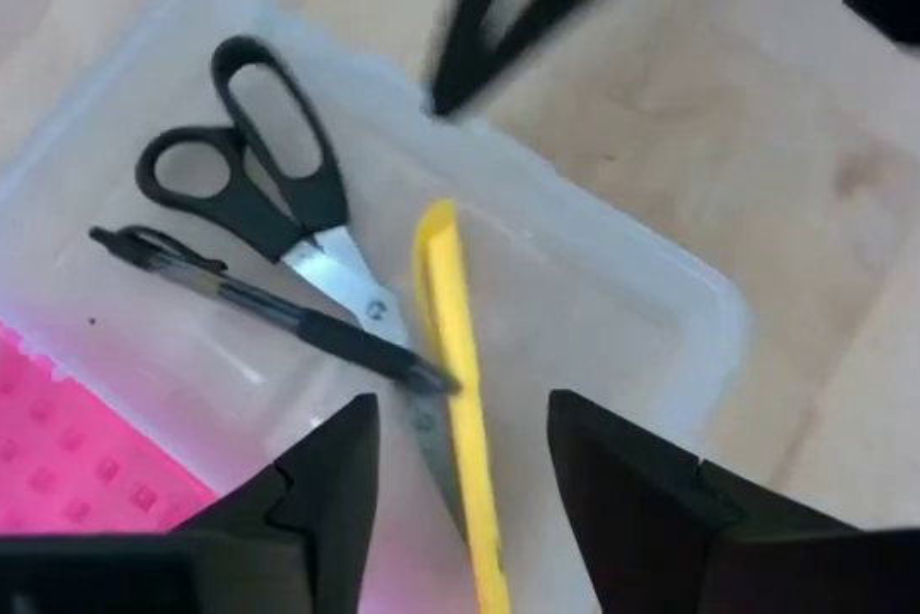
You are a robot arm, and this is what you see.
Prompt: Suppose the black pen at (271, 316) is rotated so it points at the yellow pen at (457, 393). Does it then point left or right in the camera's view?
Response: Right.

Prompt: If you widened the canvas to add room next to the yellow pen at (457, 393) on the side away from the black pen at (271, 316), which edge would you extend, right or left?
Response: Right.

